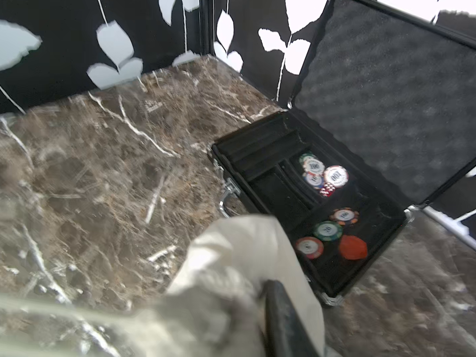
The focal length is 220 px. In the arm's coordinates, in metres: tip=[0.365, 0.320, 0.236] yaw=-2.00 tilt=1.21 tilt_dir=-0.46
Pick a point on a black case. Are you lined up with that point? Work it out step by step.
Black case: at (408, 99)
Where the gripper would land, going straight down: (222, 348)
Gap right in the image ≈ 0.248 m
Gap up in the image ≈ 0.259 m
Image right, in the arm's axes = (cos(yaw), sin(yaw)) = (cos(-2.00), sin(-2.00)) = (-0.416, -0.909)
Image up, in the arm's axes = (-sin(yaw), cos(yaw)) = (0.909, -0.416)
Move = gap right · image right + gap up · image up = 0.248 · (-0.416, -0.909) + 0.259 · (0.909, -0.416) = (0.132, -0.333) m
New position = tip + move = (0.365, 0.320) + (0.132, -0.333) = (0.497, -0.013) m
Distance to move = √(0.132² + (-0.333)²) = 0.358 m
Lined up (within 0.02 m)? 0.358 ≥ 0.02, so no
